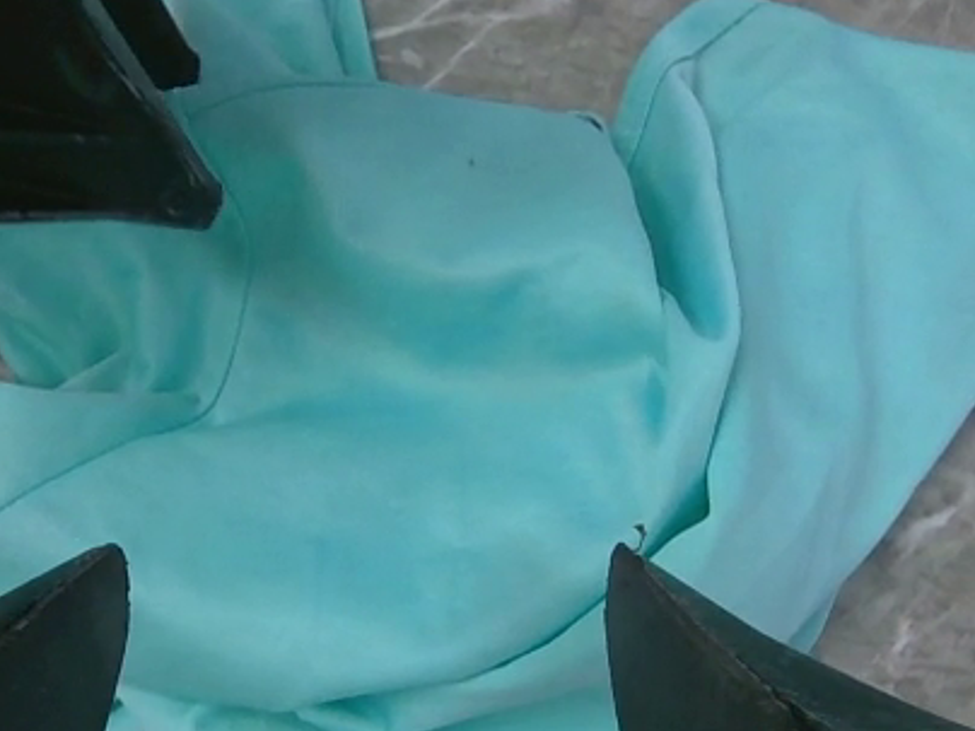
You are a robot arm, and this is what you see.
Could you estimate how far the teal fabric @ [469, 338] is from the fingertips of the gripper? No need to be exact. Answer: 13 centimeters
